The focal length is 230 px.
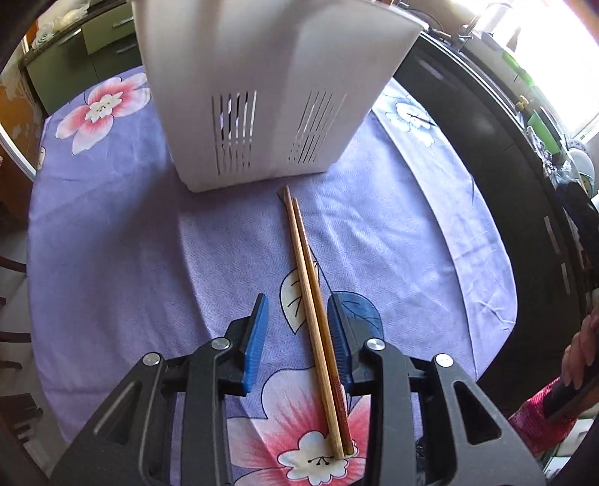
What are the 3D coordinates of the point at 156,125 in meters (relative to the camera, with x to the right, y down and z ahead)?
(-0.151, -0.127, 0.187)

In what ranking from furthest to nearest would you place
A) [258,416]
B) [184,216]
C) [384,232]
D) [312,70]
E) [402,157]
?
[402,157] → [384,232] → [184,216] → [258,416] → [312,70]

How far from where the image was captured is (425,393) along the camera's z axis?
0.06 meters

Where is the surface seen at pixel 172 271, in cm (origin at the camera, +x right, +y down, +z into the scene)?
(-9.2, 2.0, 15.2)

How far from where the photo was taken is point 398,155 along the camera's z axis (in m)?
0.24

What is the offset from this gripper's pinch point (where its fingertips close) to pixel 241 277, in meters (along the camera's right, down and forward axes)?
(-0.041, -0.011, 0.032)

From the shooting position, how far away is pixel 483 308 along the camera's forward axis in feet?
0.68

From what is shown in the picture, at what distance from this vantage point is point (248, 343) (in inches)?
3.19

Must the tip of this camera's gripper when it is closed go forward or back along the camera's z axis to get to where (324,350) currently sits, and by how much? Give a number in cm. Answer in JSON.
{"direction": "forward", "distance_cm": 2.6}

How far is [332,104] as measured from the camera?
0.395 ft

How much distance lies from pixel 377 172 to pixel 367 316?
0.480ft

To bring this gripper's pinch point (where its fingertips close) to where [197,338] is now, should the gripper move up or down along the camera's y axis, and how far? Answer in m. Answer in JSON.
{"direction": "down", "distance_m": 0.030}

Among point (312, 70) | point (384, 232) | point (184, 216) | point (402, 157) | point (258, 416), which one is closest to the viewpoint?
point (312, 70)

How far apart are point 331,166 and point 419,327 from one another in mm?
174

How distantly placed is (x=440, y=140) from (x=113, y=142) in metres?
0.45

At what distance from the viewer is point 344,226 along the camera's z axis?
195 mm

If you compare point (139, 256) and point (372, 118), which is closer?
point (139, 256)

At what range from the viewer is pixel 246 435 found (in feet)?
0.40

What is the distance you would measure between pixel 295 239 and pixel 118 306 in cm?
15.2

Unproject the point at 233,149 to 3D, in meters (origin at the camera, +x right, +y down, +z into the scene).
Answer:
(-0.042, -0.062, 0.137)

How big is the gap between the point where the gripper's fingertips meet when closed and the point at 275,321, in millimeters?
37

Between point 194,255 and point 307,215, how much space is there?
0.315ft

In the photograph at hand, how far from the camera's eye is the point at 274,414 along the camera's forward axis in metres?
0.13

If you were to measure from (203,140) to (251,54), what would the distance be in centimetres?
6.3

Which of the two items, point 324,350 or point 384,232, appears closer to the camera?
point 324,350

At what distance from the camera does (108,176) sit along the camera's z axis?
6.30 inches
